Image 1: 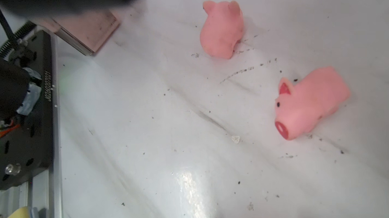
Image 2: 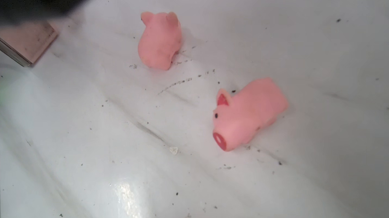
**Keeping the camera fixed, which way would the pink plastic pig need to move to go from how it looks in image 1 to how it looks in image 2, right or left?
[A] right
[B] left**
B

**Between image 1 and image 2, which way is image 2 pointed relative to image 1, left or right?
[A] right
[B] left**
A

